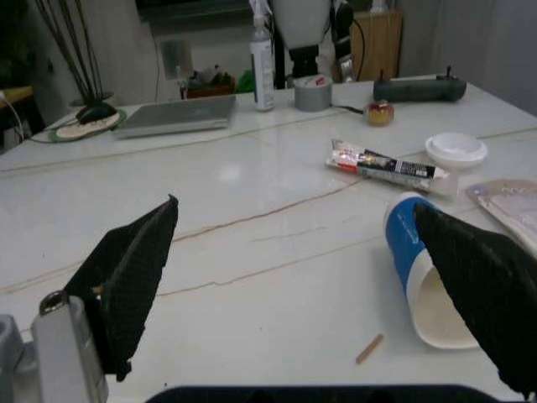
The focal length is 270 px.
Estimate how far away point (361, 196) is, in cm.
43.3
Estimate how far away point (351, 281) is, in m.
0.315
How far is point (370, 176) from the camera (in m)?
0.463
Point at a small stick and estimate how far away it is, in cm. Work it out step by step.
Location: (373, 344)
Opposite edges: (357, 362), (383, 335)
Apparent size = √((383 - 357)² + (362 - 335)²) = 37 px
Real size ≈ 3.5 cm
Distance = focal length × real size / apparent size = 270 × 3.5 / 37 = 25.5 cm
